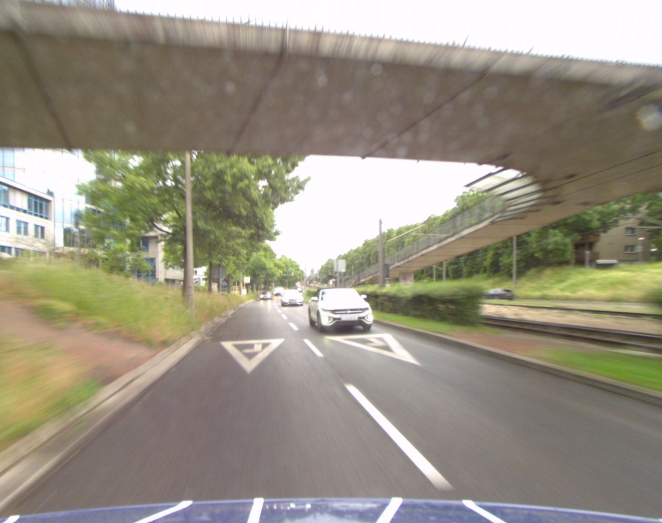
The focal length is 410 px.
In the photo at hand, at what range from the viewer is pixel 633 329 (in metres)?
15.4

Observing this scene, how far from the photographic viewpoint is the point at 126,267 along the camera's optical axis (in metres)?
30.3

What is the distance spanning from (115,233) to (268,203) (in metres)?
7.65

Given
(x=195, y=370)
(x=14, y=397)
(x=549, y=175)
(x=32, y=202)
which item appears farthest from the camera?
(x=32, y=202)

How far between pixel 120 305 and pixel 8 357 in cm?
619

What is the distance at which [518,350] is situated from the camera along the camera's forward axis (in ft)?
31.8

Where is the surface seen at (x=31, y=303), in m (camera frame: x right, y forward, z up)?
(-7.13, 8.52, -0.97)

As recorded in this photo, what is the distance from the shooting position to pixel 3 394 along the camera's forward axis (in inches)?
140

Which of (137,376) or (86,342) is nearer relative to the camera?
(137,376)

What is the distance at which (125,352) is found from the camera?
26.4 ft

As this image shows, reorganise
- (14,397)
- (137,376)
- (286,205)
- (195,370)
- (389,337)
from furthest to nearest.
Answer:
(286,205) → (389,337) → (195,370) → (137,376) → (14,397)

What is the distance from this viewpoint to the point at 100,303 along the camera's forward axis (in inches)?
365

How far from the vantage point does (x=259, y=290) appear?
247ft

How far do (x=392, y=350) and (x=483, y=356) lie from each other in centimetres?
204

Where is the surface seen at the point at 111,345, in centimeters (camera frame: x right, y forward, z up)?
(-483, 811, -181)

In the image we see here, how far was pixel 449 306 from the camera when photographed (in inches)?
610

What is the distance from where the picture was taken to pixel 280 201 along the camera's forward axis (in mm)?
19884

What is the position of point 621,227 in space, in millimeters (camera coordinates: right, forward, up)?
(43376, 72762, 4753)

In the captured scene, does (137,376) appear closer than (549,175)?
Yes

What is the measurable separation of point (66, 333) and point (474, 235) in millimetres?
24762

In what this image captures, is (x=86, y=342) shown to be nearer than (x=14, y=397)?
No

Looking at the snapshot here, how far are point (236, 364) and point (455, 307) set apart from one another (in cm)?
895

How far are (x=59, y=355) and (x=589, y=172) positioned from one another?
656 inches
